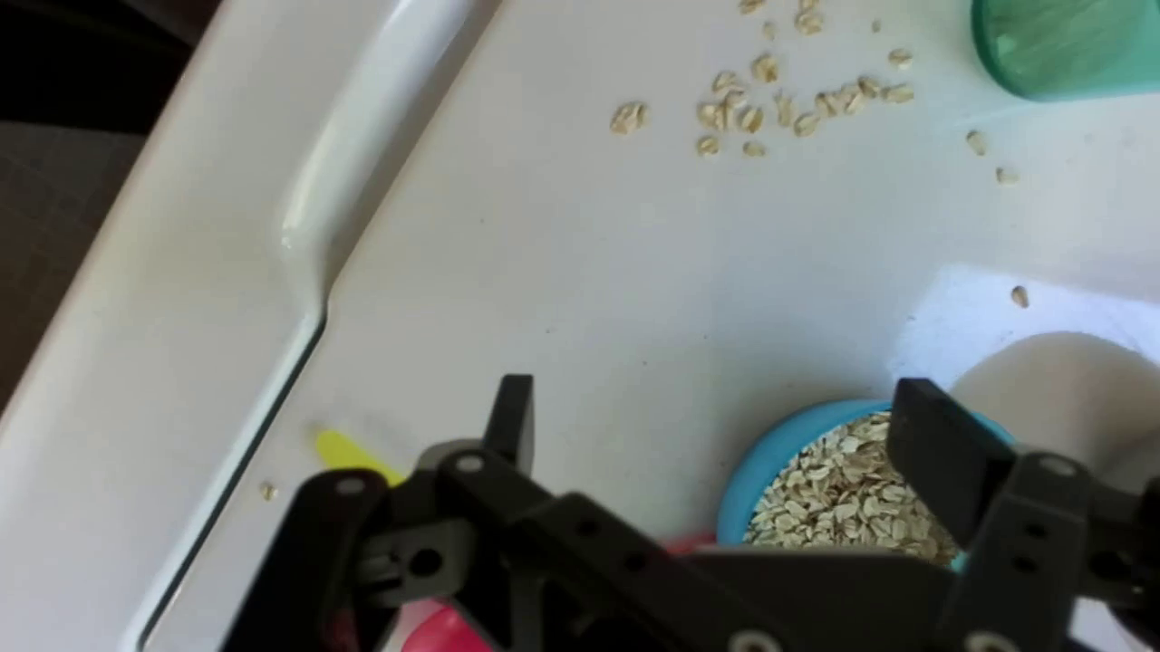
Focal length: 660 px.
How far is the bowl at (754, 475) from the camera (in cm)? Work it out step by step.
True span ~ 6.4 cm
Edges: (718, 521), (851, 400)
Apparent span = sqrt((851 - 718)**2 + (521 - 400)**2) = 180 px
Depth = focal length * true span / apparent span = 660 * 6.4 / 180 = 23.5 cm
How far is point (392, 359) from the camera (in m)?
0.255
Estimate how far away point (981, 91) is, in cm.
24.2
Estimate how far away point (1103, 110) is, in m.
0.247
